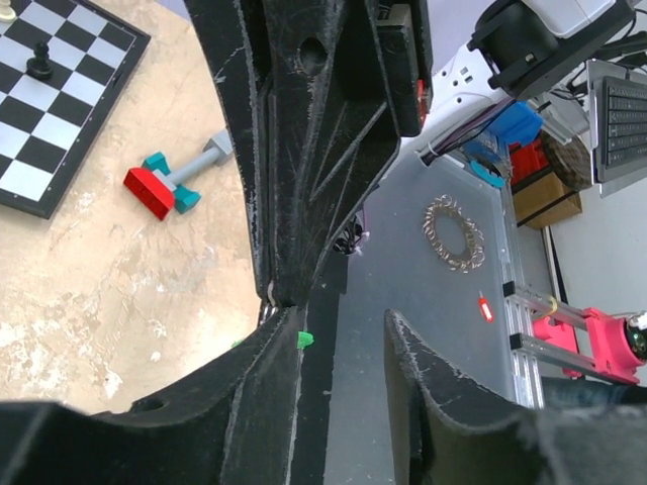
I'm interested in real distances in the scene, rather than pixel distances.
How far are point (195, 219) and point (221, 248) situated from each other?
4.9cm

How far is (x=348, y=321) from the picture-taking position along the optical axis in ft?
2.063

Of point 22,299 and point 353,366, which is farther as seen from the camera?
point 353,366

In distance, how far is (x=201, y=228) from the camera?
57.6 cm

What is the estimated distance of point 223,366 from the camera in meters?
0.095

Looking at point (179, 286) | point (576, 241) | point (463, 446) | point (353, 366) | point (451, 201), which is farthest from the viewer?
point (576, 241)

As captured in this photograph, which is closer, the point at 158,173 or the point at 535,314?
the point at 158,173

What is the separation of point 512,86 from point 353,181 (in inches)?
13.92

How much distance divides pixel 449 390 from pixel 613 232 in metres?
2.854

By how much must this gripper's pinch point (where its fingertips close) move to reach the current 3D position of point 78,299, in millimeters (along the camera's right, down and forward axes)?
(-256, 33, 318)

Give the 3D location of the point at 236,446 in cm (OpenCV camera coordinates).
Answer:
(-1.5, 3.5, 7.6)

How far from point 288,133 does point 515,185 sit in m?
2.336

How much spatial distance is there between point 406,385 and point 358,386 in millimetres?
538

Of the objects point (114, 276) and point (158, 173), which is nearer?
point (114, 276)

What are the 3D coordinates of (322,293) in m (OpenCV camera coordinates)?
(0.001, 0.073, 0.624)

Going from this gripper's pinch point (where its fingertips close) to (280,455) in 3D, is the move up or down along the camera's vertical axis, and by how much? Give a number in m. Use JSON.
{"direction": "down", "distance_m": 0.033}

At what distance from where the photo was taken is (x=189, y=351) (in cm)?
50.3

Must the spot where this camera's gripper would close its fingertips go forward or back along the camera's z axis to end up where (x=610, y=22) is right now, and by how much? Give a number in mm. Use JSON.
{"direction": "forward", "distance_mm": 218}

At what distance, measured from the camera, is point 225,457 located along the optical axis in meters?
0.071

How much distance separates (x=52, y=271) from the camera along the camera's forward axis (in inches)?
18.31

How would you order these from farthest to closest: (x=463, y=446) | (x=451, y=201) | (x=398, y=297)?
(x=451, y=201), (x=398, y=297), (x=463, y=446)

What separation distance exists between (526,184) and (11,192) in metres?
2.204

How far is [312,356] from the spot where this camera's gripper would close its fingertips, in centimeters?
44.4

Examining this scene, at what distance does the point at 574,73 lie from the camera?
722 mm

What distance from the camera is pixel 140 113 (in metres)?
0.597

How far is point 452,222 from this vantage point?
2.841 ft

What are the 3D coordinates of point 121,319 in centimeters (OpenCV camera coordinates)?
(-21.3, 8.2, 48.0)
